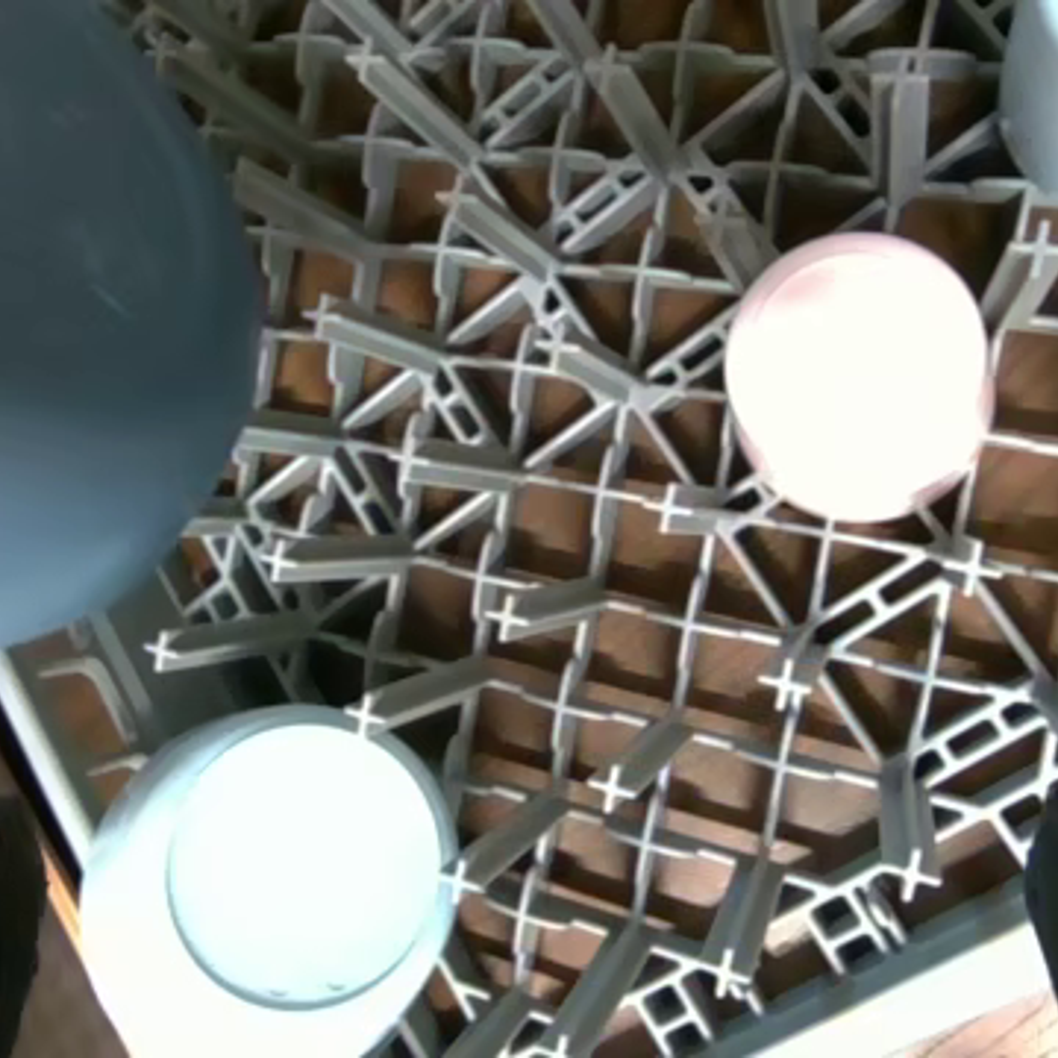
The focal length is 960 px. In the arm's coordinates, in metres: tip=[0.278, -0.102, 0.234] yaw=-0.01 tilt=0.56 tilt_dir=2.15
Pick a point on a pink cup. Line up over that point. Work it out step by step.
Pink cup: at (856, 365)
Going straight down, the gripper lands at: (753, 680)
Offset right in the image ~ 0.026 m
Offset up in the image ~ 0.074 m
Image right, in the arm's axes = (cos(yaw), sin(yaw)) = (cos(-0.01), sin(-0.01)) = (1.000, -0.010)
Image up, in the arm's axes = (-sin(yaw), cos(yaw)) = (0.010, 1.000)
Move = offset right * image right + offset up * image up = 0.026 * (1.000, -0.010) + 0.074 * (0.010, 1.000) = (0.027, 0.074) m
New position = tip + move = (0.278, -0.102) + (0.027, 0.074) = (0.305, -0.028) m
Distance to move = sqrt(0.027**2 + 0.074**2) = 0.079 m
Already lined up (within 0.02 m)? 0.079 >= 0.02, so no
